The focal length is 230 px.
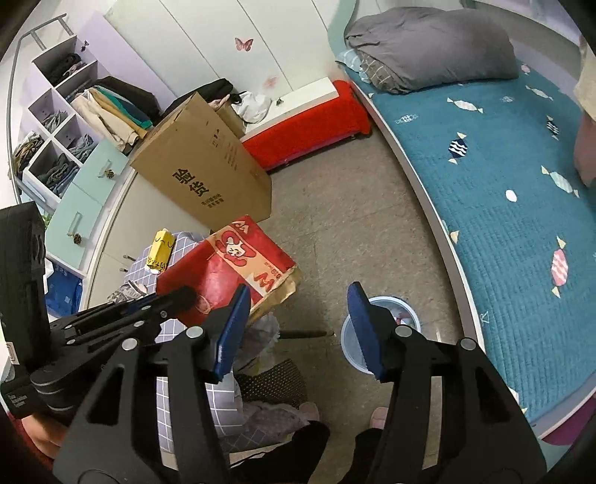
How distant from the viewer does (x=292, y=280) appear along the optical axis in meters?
0.197

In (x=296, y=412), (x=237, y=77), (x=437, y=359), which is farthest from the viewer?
(x=237, y=77)

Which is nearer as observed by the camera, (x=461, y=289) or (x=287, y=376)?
(x=461, y=289)

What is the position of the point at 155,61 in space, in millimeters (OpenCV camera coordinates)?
(-1002, -1167, 1036)

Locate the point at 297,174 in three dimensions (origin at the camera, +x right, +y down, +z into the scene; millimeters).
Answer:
(-15, -376, 1535)

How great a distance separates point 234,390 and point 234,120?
141.3cm

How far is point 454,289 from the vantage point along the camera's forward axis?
1.744 ft

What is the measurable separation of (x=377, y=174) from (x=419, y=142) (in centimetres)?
55.5

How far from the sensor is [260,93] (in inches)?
56.06

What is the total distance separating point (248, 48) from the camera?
1.129 meters

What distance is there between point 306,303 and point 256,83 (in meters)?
1.442

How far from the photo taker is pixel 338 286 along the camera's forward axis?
1018 mm

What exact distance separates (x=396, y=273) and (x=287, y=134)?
3.338 ft

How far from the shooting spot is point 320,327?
95.1 cm

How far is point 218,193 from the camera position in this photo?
1.244 meters

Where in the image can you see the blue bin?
(352, 345)

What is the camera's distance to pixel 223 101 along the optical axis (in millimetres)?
1211

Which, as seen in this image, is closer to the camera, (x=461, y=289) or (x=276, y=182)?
(x=461, y=289)
